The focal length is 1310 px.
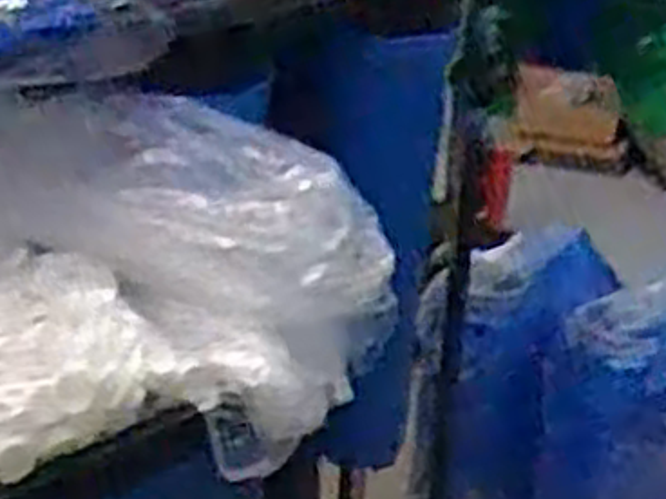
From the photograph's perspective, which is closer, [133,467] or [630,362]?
[133,467]

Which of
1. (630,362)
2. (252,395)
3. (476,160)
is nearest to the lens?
(252,395)

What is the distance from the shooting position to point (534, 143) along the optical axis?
285.6 centimetres

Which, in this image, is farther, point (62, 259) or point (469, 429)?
point (469, 429)

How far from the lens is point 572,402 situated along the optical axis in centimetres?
188.6

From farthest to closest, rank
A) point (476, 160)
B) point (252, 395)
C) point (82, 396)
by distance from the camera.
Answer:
point (476, 160)
point (252, 395)
point (82, 396)

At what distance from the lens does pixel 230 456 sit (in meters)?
1.00

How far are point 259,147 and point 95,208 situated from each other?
142 millimetres

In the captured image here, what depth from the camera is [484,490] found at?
1990mm

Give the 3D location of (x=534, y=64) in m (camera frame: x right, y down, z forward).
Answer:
(0.421, -0.390, 2.809)

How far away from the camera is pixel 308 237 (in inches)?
41.46

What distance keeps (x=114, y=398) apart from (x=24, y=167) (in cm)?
21.8

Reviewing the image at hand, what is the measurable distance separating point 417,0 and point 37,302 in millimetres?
454

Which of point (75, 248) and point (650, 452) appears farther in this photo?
point (650, 452)

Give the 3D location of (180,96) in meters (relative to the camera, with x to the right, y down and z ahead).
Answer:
(-0.123, -0.123, 1.047)

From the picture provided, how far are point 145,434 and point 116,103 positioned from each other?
25.8cm

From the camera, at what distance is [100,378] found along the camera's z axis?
907mm

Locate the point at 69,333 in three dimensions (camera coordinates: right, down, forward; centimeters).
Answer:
(-18.8, 6.0, 91.8)

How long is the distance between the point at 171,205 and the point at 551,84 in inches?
73.06

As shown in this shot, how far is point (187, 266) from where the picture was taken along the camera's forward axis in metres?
1.03

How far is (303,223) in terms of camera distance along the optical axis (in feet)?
3.46

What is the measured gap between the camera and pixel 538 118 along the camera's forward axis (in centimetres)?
279.7

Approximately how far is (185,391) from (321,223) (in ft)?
0.62
